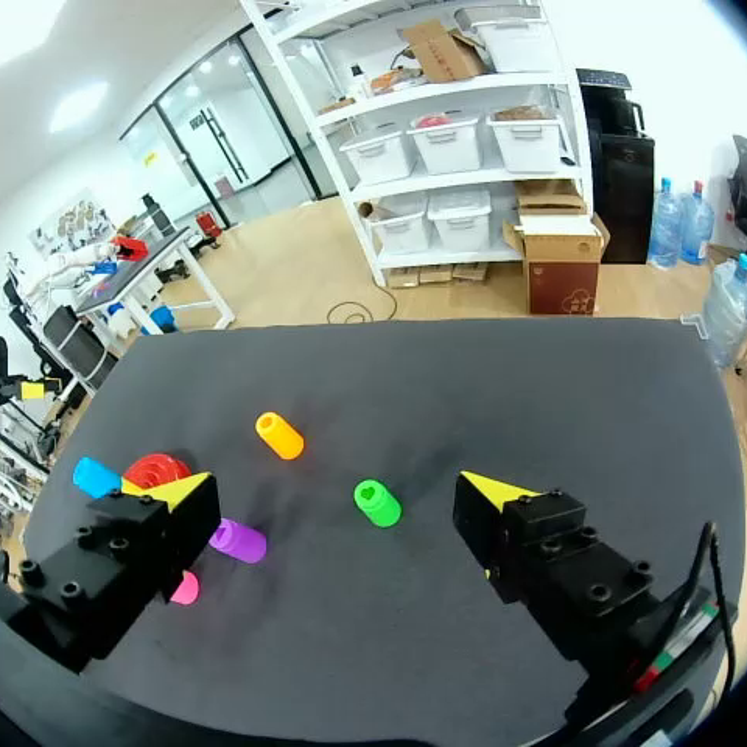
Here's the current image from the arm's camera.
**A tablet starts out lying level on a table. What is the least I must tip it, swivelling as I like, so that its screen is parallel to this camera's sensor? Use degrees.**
44

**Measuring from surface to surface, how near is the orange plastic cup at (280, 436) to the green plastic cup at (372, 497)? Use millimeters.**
114

